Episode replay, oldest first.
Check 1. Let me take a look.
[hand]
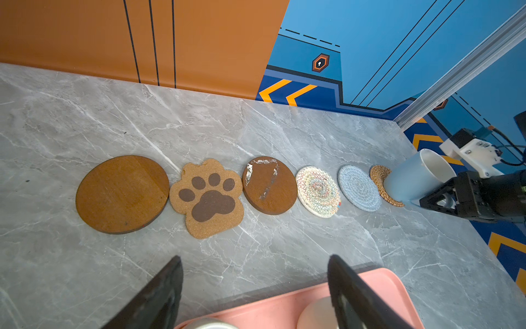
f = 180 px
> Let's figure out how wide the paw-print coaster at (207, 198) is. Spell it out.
eleven centimetres
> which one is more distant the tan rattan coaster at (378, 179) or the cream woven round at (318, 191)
the tan rattan coaster
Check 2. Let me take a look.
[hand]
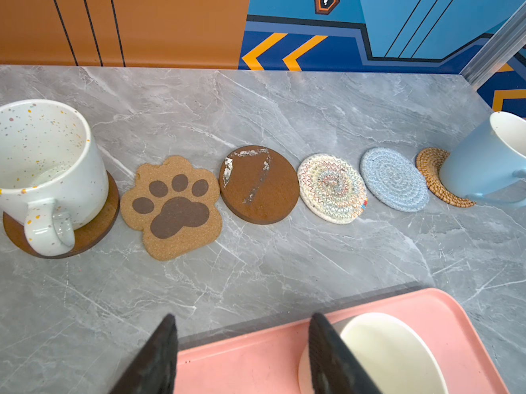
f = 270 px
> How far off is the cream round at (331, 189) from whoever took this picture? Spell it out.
thirty-eight centimetres
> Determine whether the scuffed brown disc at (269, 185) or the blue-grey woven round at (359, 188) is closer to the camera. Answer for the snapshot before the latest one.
the scuffed brown disc
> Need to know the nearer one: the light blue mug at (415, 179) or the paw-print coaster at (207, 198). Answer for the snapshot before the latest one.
the paw-print coaster
